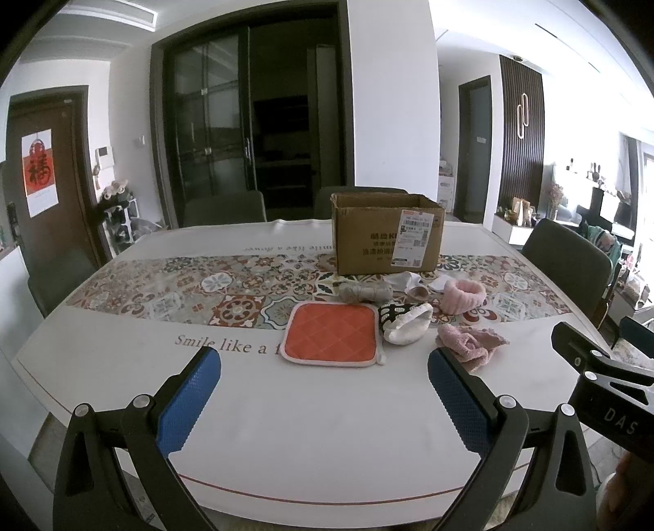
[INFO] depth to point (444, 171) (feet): 11.2
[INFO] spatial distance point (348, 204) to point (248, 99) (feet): 4.9
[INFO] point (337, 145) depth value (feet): 5.3
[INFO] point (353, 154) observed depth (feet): 4.9
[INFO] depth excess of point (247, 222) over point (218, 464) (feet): 2.5
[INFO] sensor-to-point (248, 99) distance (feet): 4.6
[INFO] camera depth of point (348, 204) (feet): 2.0
